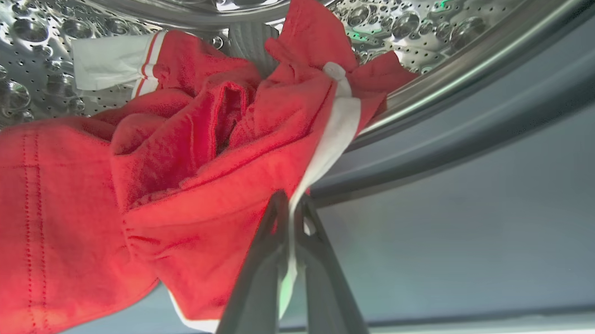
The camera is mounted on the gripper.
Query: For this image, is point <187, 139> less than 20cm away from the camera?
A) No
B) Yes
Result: B
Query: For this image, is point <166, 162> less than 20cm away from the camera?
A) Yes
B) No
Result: A
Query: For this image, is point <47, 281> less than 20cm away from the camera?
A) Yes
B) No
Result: A
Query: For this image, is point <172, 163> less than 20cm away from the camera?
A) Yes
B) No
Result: A
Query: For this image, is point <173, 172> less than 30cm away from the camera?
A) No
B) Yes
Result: B
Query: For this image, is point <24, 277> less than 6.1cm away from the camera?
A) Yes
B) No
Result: B
